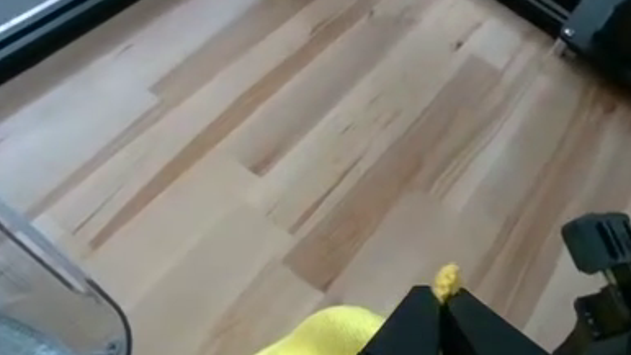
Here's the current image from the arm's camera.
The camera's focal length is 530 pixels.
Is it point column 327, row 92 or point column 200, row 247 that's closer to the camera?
point column 200, row 247
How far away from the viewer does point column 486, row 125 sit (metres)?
0.471 metres
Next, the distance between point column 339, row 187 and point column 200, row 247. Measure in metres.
0.112 metres
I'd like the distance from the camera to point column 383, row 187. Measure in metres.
0.421 metres
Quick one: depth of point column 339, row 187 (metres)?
0.417 metres
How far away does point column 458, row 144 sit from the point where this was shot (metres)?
0.454 metres
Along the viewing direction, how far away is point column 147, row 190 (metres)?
0.396 metres
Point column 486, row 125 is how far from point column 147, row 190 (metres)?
0.288 metres
